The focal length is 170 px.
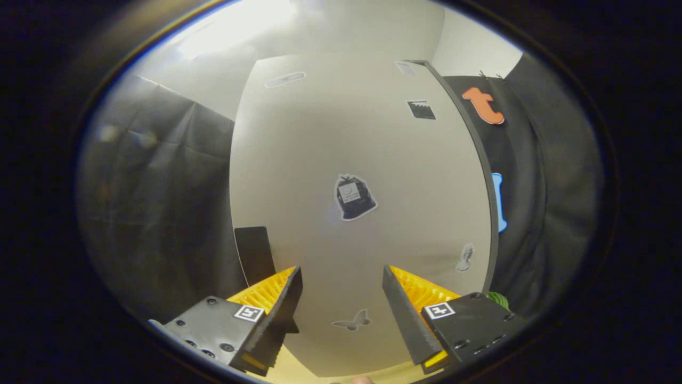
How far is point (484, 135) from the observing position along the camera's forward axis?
0.592 m

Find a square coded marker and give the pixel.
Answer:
[249, 313]

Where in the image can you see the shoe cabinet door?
(362, 213)
